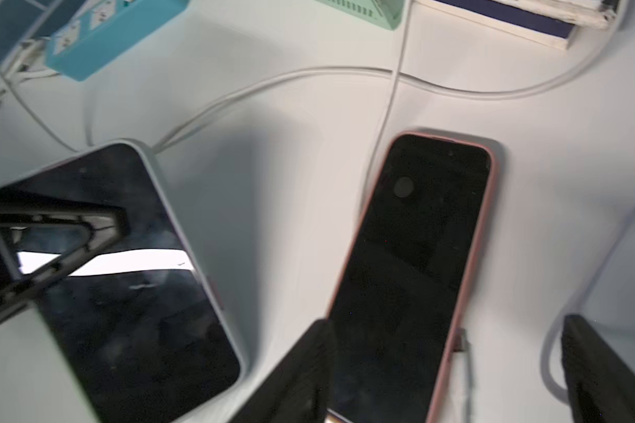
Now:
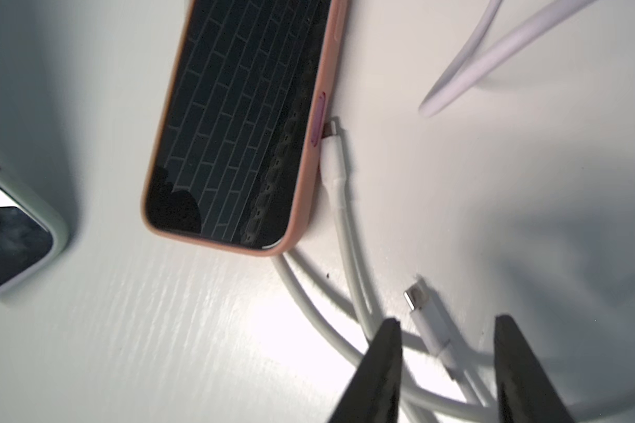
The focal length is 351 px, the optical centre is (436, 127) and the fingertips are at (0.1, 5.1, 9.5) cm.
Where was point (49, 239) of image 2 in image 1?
[238, 369]
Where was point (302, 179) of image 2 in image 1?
[436, 396]
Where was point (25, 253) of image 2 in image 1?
[221, 380]
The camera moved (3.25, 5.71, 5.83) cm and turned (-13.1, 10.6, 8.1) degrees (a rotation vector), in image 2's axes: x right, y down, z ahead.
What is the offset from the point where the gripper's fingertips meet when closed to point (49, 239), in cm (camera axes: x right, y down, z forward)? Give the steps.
Match in image 1: (238, 369)
Lens distortion: small
With the camera's turn undone = (238, 369) rotated by (13.1, -10.6, -8.1) degrees = (209, 313)
Disparity in x = 209 − 49 = 160 px
Pixels from centre = 209 − 436 = -227 px
Depth = (focal length × move right − pixels from centre × move ahead) / disparity = (351 × 3.25 − (-227) × 5.83) / 160 = (1140.75 − (-1323.41)) / 160 = 2464.16 / 160 = 15.4 cm
Right of the camera ≈ -17.1 cm
Down from the camera ≈ 4.6 cm
Offset = (right, down, depth) − fingertips = (-17.1, 4.6, 15.4) − (0.1, 5.1, 9.5) = (-17.2, -0.5, 5.9) cm
If I closed now, would that point be between the fingertips? no
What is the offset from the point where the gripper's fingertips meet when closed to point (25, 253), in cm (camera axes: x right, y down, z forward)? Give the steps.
Match in image 1: (221, 380)
Lens distortion: small
With the camera's turn undone = (221, 380) rotated by (13.1, -10.6, -8.1) degrees = (194, 326)
Disparity in x = 194 − 25 = 169 px
Pixels from centre = 194 − 436 = -242 px
Depth = (focal length × move right − pixels from centre × move ahead) / disparity = (351 × 3.25 − (-242) × 5.83) / 169 = (1140.75 − (-1410.86)) / 169 = 2551.61 / 169 = 15.1 cm
Right of the camera ≈ -17.8 cm
Down from the camera ≈ 5.0 cm
Offset = (right, down, depth) − fingertips = (-17.8, 5.0, 15.1) − (0.1, 5.1, 9.5) = (-17.9, -0.1, 5.6) cm
If I closed now, would that point be between the fingertips? no
